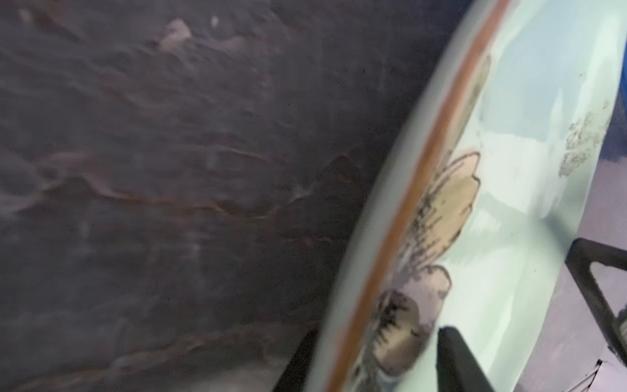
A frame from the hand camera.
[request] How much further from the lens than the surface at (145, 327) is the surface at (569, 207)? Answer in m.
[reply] 0.072 metres
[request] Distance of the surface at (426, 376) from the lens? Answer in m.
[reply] 0.110 metres
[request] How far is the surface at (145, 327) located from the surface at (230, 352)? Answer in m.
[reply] 0.025 metres
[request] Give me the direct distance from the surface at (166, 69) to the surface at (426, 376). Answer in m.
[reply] 0.109 metres
